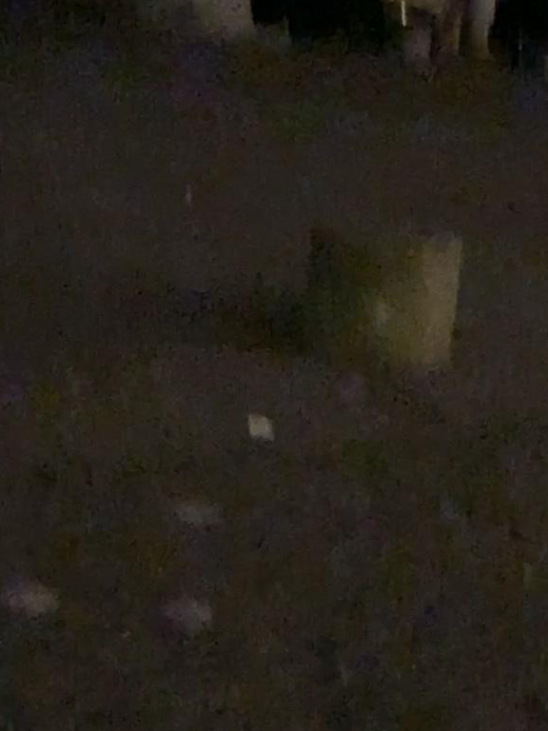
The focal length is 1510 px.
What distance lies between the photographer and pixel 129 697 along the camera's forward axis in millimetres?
2460

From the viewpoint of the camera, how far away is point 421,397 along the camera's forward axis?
13.7 ft

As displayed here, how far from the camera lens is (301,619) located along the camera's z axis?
2.79 meters

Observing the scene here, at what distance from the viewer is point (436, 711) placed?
249cm

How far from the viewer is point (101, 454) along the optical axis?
3.56 m

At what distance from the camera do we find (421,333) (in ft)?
15.2
